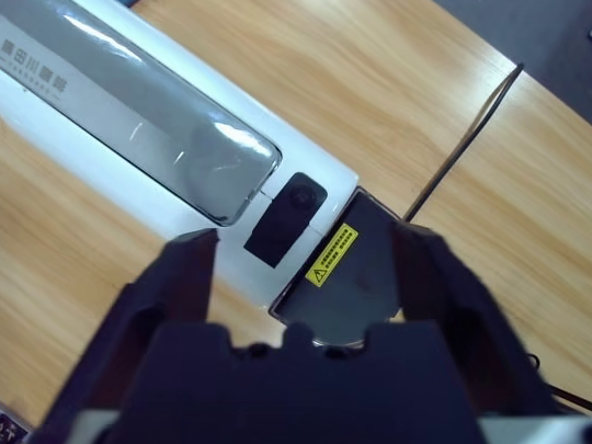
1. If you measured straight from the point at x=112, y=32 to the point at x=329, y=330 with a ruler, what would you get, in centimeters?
That's roughly 20.7 centimeters.
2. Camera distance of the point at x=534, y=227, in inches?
The point at x=534, y=227 sits about 15.9 inches away.
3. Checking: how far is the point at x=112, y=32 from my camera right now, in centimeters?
Estimated at 17.3 centimeters.
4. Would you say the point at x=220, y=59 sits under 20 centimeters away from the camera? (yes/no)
No
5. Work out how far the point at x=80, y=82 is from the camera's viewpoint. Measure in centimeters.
It's 16.5 centimeters away.
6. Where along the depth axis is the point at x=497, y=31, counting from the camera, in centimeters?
The point at x=497, y=31 sits about 126.3 centimeters away.
